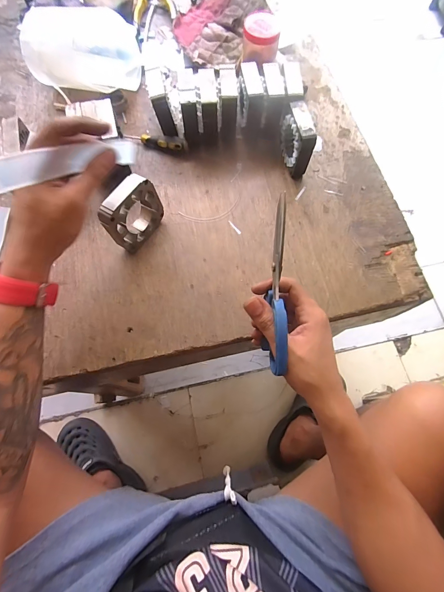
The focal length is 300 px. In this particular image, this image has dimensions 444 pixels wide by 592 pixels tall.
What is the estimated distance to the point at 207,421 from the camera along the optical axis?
81.2cm

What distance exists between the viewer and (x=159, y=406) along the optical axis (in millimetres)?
818

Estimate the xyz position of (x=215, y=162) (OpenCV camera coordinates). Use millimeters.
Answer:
(-10, -215, 479)

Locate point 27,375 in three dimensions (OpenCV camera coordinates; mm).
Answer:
(-187, 76, 291)

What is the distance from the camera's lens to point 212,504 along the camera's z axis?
1.455 ft

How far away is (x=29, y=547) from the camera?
0.347 meters

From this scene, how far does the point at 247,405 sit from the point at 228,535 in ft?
1.388

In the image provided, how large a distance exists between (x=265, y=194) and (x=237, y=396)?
1.857 feet

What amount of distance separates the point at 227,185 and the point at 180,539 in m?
0.490

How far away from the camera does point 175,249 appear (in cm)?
42.6

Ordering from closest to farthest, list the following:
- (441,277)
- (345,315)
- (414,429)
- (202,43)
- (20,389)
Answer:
1. (20,389)
2. (414,429)
3. (345,315)
4. (202,43)
5. (441,277)

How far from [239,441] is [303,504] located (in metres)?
0.391

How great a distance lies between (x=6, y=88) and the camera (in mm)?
527

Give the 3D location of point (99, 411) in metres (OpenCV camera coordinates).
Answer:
(-0.330, 0.310, 0.817)

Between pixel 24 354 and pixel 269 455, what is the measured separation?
66.8 centimetres

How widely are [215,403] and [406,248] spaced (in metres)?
0.607

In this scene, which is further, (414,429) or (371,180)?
(371,180)

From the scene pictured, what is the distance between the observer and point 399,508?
0.294 m

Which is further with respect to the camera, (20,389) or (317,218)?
(317,218)

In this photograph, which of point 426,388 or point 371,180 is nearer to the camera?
point 426,388

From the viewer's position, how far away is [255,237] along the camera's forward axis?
0.428 meters

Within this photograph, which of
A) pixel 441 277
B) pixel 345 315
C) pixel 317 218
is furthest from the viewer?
pixel 441 277

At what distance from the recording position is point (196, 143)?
0.481 m
